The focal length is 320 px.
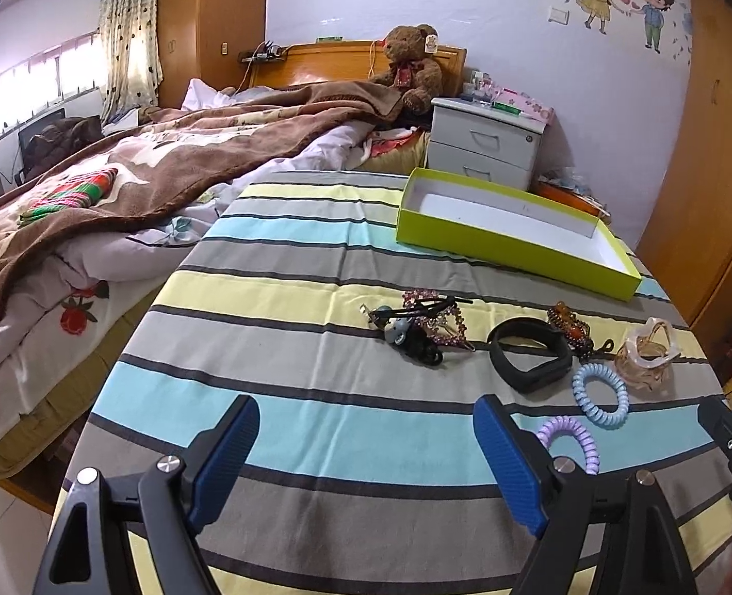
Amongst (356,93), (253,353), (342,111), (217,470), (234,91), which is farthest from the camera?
(234,91)

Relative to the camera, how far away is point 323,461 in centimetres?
14.4

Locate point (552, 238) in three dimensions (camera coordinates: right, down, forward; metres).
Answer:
(0.237, -0.078, 0.349)

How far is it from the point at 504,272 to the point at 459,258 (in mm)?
46

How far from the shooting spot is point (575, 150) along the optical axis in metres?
1.104

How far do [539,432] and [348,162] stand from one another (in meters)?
0.839

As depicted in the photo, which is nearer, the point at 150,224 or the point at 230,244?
the point at 230,244

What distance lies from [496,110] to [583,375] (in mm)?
1160

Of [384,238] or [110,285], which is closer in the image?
[384,238]

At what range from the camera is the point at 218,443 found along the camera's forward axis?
0.079 m

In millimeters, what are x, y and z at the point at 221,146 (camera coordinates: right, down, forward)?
(-415, -441, 777)

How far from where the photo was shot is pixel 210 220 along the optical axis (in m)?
0.492

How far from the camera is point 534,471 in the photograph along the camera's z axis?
0.068 meters

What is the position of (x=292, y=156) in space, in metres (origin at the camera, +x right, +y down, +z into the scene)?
(-0.175, -0.341, 0.696)

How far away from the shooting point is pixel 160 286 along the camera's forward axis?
45.9cm

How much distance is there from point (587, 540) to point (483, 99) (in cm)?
134.7

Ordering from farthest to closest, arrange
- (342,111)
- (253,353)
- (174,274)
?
(342,111)
(174,274)
(253,353)

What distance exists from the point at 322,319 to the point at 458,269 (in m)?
0.134

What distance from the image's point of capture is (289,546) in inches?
4.24

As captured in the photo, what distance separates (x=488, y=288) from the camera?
0.262 m

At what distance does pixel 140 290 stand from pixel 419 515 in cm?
52.2

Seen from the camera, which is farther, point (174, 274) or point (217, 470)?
point (174, 274)

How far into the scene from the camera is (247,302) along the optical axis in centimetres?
22.9
